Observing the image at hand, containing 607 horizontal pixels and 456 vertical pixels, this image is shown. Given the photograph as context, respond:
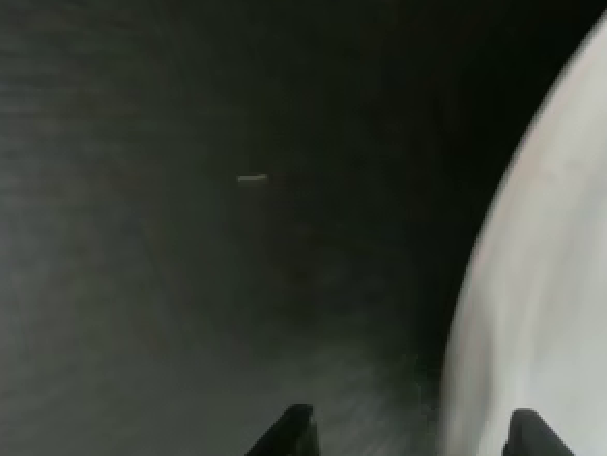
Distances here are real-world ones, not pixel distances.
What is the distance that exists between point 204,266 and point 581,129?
0.199 feet

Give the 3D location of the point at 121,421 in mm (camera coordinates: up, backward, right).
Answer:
(-32, -117, -29)

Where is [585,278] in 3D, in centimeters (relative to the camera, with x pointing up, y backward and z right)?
(-0.7, -9.2, 4.0)

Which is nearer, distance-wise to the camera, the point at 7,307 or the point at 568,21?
the point at 568,21

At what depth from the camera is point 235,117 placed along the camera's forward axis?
10.3 centimetres

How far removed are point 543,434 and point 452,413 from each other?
2.7cm

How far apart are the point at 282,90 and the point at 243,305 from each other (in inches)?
1.36

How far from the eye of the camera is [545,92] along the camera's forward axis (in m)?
0.10

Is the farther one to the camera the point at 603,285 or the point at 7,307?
the point at 7,307

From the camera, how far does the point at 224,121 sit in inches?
4.07

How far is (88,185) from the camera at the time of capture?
0.354 ft

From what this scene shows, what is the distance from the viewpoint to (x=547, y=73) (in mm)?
96

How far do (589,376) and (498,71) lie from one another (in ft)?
0.15

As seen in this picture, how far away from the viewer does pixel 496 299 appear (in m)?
0.09

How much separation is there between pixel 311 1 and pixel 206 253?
42mm

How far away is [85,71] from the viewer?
0.10 meters

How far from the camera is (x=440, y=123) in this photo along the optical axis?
99 mm

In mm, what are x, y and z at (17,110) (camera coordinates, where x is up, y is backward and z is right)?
(18, -106, -42)

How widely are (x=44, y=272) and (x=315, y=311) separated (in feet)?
0.14

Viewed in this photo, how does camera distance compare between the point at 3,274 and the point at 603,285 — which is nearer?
the point at 603,285

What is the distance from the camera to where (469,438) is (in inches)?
4.02
